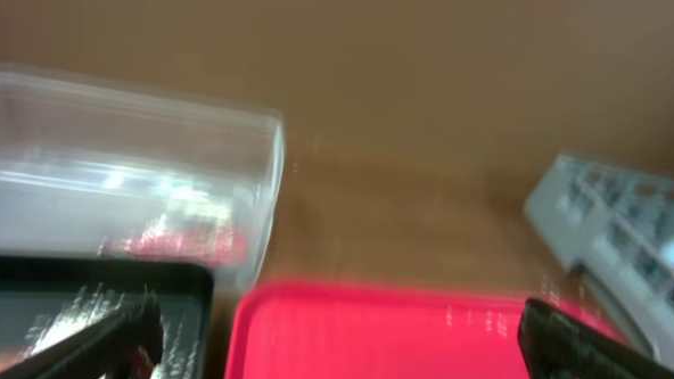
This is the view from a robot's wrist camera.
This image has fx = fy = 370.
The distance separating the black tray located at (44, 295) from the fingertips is 327 mm.
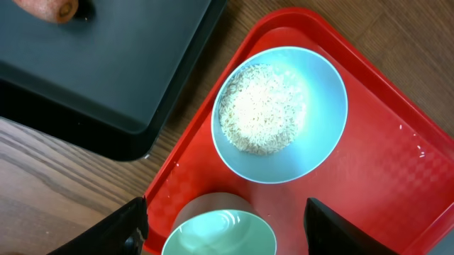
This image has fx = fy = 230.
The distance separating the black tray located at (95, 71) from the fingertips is 176 mm.
